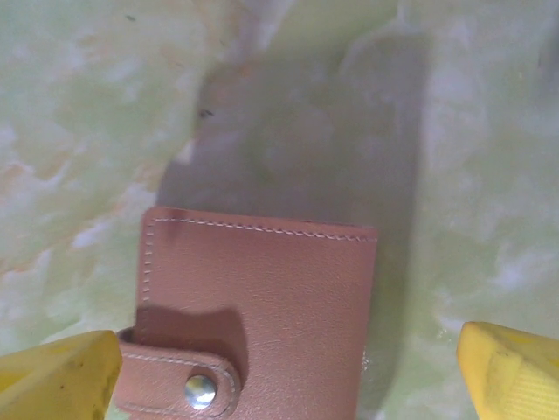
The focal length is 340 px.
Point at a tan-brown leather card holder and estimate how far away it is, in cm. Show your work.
Location: (253, 304)
Opposite edges: (137, 312), (365, 334)
Apparent size = sqrt((365 - 137)**2 + (334 - 312)**2) = 229 px
Actual size ~ 7.1 cm
Distance = focal length * actual size / apparent size = 340 * 7.1 / 229 = 10.5 cm
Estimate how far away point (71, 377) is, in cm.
7.4
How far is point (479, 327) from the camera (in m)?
0.09
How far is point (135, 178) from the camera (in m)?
0.12
